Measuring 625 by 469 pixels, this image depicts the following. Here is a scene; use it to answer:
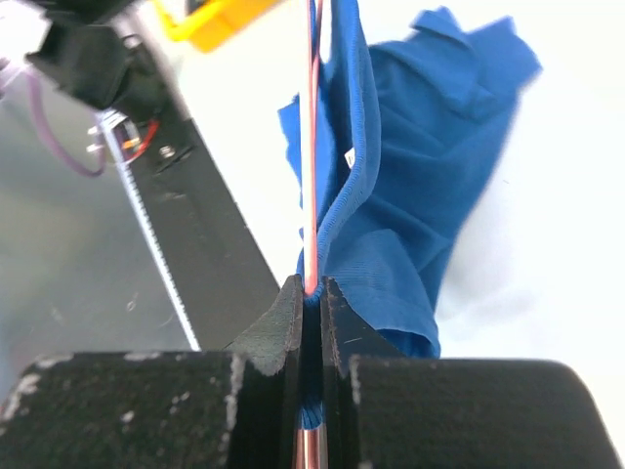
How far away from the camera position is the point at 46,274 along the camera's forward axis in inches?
21.70

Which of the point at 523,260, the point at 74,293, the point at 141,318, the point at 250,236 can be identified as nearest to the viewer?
the point at 523,260

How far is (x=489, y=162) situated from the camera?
35.0 centimetres

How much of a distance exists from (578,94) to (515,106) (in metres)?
0.054

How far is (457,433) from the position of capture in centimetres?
3.0

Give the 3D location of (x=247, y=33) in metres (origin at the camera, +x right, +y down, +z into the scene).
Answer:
(-0.089, -0.262, 0.488)

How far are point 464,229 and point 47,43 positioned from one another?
452mm

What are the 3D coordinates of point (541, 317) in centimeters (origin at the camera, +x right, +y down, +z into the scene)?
(19.4, 6.9, 32.7)

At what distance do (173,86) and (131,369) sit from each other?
0.560 metres

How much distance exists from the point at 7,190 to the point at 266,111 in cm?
47.5

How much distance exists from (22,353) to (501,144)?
2.211 ft

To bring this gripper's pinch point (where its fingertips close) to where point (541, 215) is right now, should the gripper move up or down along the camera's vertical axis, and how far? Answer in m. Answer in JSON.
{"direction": "up", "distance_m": 0.036}

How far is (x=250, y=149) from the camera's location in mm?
458

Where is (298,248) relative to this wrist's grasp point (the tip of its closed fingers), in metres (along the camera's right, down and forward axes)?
(-0.019, -0.004, 0.267)

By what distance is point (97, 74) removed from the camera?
0.404 meters

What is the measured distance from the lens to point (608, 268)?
0.315 m

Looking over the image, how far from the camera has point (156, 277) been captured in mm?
476

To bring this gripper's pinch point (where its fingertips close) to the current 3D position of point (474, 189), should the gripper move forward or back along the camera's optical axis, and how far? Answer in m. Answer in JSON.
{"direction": "forward", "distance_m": 0.202}

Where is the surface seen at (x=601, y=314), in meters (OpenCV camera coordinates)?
(0.235, 0.064, 0.312)

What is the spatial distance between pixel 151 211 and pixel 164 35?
0.258 m

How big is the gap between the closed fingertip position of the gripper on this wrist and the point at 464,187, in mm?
252

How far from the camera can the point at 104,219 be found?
20.66 inches

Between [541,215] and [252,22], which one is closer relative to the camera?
[541,215]

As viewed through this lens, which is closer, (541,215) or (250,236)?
(541,215)

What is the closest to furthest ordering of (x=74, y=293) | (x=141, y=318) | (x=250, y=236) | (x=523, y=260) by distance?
(x=523, y=260), (x=250, y=236), (x=141, y=318), (x=74, y=293)

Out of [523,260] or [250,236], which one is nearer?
[523,260]

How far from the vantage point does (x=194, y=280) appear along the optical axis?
0.453 metres
